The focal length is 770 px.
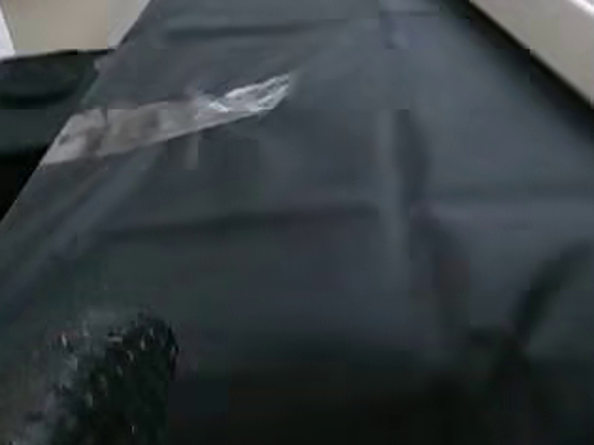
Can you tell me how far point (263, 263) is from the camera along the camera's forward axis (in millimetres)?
274

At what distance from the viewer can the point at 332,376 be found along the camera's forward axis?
8.88 inches

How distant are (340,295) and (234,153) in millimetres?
109

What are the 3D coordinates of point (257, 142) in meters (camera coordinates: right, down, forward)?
(-0.017, -0.036, 0.348)

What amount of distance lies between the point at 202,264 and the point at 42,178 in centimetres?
10.9

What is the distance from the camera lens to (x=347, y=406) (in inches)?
8.54

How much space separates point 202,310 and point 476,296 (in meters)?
0.091

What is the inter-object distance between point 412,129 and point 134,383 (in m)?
0.278

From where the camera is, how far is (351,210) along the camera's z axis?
0.297 m

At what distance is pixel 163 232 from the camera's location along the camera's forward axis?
29.5cm

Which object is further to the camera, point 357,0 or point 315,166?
point 357,0

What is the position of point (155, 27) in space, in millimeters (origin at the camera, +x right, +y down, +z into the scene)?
(-89, -123, 496)

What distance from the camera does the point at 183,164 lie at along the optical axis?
336mm

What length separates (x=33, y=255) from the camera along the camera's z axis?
11.64 inches

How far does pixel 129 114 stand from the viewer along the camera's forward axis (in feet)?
1.263

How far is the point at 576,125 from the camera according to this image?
0.338 metres

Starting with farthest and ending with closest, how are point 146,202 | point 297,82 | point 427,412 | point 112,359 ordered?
point 297,82 > point 146,202 > point 427,412 > point 112,359

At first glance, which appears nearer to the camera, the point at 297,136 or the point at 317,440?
the point at 317,440

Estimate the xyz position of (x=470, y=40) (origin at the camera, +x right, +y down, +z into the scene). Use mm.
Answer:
(100, -104, 435)

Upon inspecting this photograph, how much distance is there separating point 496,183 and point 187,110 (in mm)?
160

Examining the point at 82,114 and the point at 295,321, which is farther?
the point at 82,114

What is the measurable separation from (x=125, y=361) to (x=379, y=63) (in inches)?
13.74

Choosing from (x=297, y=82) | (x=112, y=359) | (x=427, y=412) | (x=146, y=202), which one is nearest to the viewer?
(x=112, y=359)
